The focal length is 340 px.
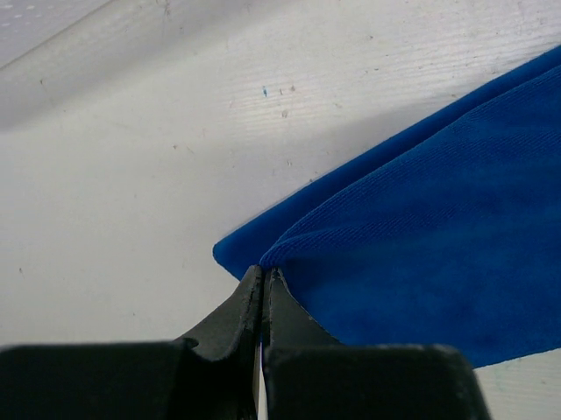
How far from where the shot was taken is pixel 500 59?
0.18 m

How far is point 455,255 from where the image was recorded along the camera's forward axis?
194 mm

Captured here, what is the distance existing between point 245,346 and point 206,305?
22.1 centimetres

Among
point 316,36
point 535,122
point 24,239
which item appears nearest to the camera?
point 535,122

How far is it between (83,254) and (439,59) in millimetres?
312

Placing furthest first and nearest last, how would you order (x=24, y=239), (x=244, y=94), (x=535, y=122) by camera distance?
(x=24, y=239), (x=244, y=94), (x=535, y=122)

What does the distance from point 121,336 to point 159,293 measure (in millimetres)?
71

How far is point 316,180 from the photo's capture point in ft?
0.73

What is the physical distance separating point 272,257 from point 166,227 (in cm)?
13.7

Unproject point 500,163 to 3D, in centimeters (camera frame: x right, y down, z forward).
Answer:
(11.1, -2.6, 17.5)

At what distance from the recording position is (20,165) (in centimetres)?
29.4

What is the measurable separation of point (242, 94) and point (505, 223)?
0.569 ft

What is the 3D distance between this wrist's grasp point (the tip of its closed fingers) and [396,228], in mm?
79

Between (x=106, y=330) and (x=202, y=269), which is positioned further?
(x=106, y=330)

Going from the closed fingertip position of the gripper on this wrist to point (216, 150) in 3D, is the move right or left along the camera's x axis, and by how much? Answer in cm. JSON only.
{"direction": "left", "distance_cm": 4.0}

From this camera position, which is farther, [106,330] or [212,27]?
[106,330]

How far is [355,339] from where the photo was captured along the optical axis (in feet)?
0.73

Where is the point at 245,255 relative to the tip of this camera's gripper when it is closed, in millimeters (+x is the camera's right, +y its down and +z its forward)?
(-20, 5, 89)

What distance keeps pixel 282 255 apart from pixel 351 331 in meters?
0.09

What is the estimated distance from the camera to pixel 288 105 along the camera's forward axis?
21.5 cm

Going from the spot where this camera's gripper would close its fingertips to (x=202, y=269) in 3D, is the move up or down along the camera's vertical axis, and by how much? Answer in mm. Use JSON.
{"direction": "down", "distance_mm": 20}

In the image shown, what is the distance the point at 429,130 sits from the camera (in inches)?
7.45

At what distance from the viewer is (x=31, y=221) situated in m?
0.31

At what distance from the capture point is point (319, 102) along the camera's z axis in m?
0.21

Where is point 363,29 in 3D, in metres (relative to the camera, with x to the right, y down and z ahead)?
(0.044, -0.104, 0.192)

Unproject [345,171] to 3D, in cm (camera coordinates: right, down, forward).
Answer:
(3.6, -2.5, 20.8)

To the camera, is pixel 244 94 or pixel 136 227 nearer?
pixel 244 94
